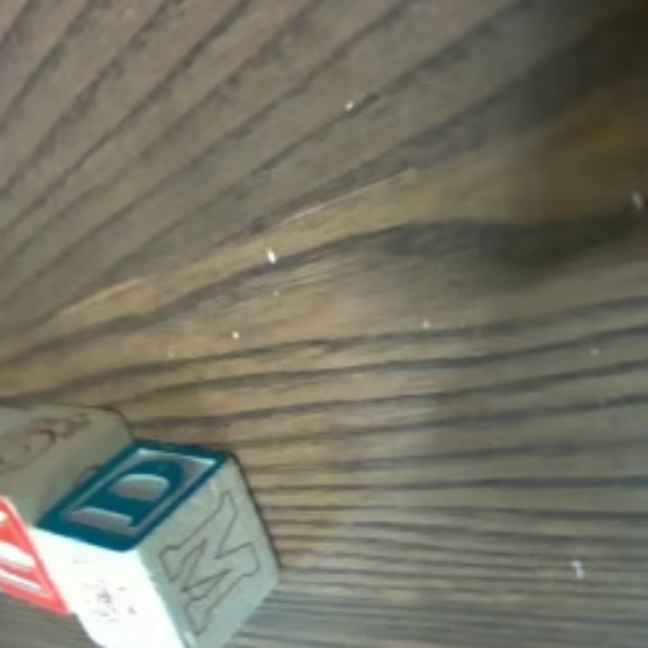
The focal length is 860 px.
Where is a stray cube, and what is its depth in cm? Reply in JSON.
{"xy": [156, 546], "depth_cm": 14.7}
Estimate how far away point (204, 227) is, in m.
0.133
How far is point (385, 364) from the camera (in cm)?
12.7
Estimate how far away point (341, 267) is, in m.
0.122
